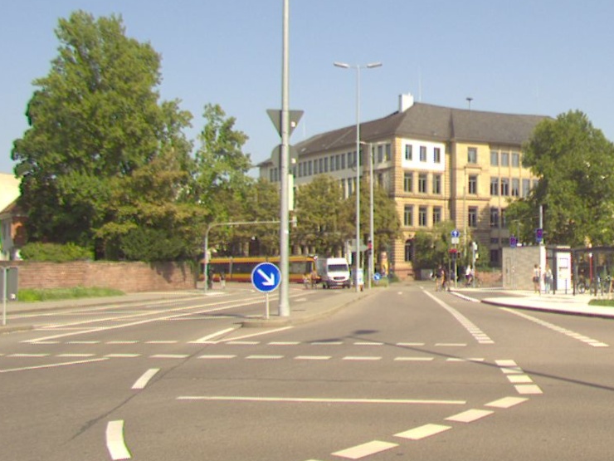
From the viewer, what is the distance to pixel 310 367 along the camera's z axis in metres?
11.1

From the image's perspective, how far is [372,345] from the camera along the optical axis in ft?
44.4

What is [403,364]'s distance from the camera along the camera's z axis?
1104cm

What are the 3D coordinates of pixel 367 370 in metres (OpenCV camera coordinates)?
(0.78, 1.72, 10.56)

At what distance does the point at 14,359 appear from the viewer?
1309 centimetres

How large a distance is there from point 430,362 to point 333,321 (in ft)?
28.1

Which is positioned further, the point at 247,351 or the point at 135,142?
the point at 135,142

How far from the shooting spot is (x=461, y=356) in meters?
11.7

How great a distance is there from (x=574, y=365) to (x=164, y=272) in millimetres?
61802

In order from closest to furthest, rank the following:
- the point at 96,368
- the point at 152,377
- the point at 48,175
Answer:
the point at 152,377 → the point at 96,368 → the point at 48,175

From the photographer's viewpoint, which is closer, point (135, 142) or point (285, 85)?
point (285, 85)

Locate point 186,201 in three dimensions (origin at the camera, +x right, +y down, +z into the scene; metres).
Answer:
(-9.88, -2.42, 75.21)

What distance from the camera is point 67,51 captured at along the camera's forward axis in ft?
252

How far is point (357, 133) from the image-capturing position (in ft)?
151

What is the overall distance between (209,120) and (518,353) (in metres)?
64.0

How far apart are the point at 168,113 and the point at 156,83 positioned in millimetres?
4773

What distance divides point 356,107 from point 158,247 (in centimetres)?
2631

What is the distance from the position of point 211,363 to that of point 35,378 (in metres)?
2.15

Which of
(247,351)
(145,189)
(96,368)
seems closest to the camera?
(96,368)

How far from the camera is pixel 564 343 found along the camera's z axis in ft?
43.4

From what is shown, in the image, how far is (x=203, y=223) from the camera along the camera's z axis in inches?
2950

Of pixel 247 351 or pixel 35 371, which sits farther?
pixel 247 351

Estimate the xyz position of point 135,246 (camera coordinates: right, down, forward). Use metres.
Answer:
(-12.44, 1.19, 66.73)
